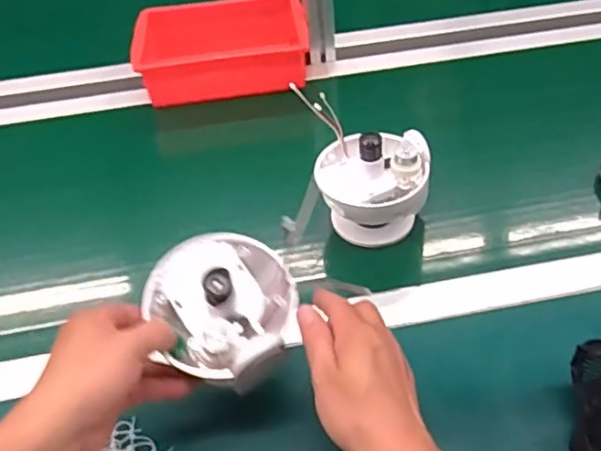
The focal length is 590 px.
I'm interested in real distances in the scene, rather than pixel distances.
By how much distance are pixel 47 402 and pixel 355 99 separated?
0.65m

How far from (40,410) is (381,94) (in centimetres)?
66.9

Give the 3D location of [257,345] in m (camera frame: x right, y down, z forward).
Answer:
(-0.031, 0.088, 0.444)

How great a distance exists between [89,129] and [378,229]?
533mm

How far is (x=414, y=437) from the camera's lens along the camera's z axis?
368mm

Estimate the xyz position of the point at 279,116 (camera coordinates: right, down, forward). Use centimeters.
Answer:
(-3.1, -16.0, 86.5)

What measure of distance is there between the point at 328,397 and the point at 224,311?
0.12 m

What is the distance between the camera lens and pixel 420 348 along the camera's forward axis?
1.808ft

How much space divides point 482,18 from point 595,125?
29.5 cm

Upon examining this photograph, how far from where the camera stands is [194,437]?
0.52 m

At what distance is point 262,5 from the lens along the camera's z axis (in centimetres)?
89.4

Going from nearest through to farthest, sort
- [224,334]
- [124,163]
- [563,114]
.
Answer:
[224,334]
[563,114]
[124,163]

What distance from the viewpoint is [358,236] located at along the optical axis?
2.110 feet

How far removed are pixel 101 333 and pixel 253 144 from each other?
521 millimetres

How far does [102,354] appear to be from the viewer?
404 mm

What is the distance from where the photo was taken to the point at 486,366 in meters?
0.53

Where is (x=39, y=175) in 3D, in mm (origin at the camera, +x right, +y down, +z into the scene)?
(-410, -80, 954)

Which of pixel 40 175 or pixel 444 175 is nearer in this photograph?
pixel 444 175

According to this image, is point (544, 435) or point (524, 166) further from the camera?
point (524, 166)

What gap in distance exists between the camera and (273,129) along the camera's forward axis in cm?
87.5

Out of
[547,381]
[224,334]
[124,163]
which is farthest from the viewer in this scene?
[124,163]

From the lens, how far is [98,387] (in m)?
0.40

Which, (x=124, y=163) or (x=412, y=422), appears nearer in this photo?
(x=412, y=422)
